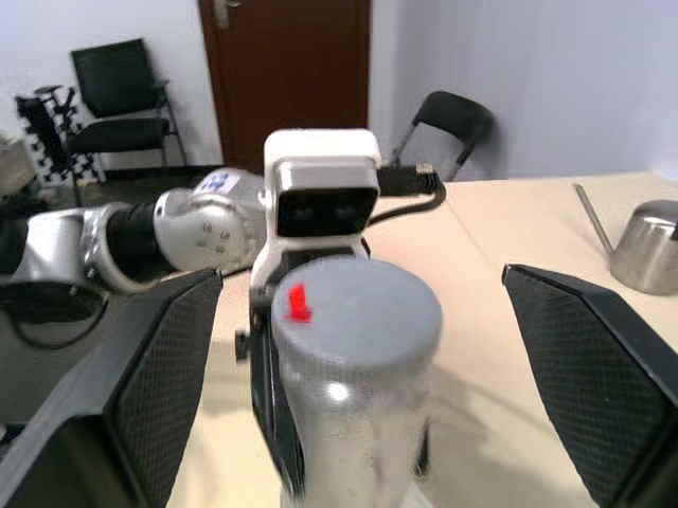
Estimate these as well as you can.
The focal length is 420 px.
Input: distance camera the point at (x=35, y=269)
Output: Approx. 26.4cm.
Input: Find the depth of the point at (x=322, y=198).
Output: Approx. 16.5cm.
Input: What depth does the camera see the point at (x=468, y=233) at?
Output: Approx. 58.9cm.
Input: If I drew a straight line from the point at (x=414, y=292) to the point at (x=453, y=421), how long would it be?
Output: Approx. 27.6cm.
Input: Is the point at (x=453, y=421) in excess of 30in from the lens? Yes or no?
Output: No.
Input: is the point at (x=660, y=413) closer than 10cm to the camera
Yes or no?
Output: Yes.
